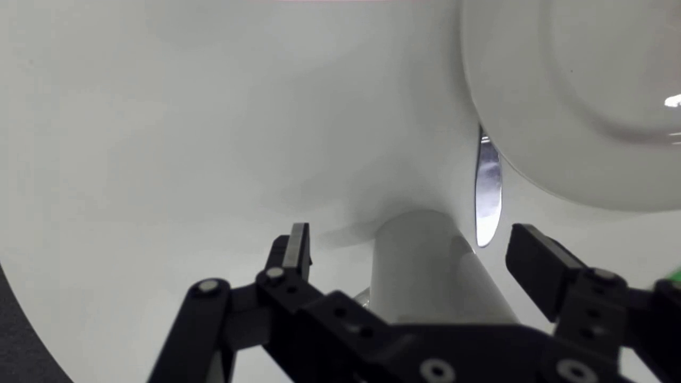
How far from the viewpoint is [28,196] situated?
252 mm

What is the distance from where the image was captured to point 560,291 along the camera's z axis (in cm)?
12.4

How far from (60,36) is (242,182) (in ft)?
0.404

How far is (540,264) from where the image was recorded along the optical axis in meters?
0.135

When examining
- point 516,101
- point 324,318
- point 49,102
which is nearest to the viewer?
point 324,318

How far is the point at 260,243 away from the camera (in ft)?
0.891

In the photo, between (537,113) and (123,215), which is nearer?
(537,113)

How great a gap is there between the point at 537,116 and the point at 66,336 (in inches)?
16.82

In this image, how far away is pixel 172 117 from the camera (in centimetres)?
21.7

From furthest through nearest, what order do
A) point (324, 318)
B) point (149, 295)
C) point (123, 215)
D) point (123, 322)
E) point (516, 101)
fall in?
1. point (123, 322)
2. point (149, 295)
3. point (123, 215)
4. point (516, 101)
5. point (324, 318)

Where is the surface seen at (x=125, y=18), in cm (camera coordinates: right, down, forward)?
(-10.7, -8.9, 18.7)

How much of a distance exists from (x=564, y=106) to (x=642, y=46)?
4.3 centimetres

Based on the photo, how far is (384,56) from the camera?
0.195 m

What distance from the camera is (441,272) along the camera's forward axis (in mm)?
188

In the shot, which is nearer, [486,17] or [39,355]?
[486,17]

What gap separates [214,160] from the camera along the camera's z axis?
23.3cm

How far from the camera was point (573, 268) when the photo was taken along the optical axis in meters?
0.118

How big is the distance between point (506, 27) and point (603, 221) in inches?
6.63

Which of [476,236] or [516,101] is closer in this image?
[516,101]

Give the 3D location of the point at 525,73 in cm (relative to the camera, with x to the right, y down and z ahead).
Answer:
(9.5, -5.8, 18.2)

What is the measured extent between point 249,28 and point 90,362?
371 mm

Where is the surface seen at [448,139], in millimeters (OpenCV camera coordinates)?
(69, -32, 221)

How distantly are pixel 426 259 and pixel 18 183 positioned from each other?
0.272 m
